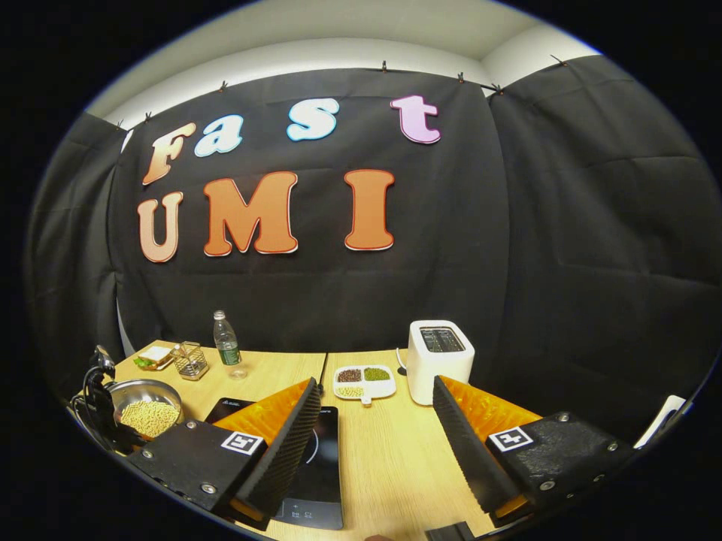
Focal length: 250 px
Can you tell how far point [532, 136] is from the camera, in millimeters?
Estimated at 582 millimeters.
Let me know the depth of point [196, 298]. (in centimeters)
72.1 centimeters or so.
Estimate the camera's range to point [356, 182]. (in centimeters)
72.2 centimeters or so.
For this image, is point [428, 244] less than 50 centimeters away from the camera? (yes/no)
No.
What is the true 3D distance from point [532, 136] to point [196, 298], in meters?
About 1.432 meters, straight-line.
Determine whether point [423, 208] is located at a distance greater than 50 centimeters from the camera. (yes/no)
Yes.
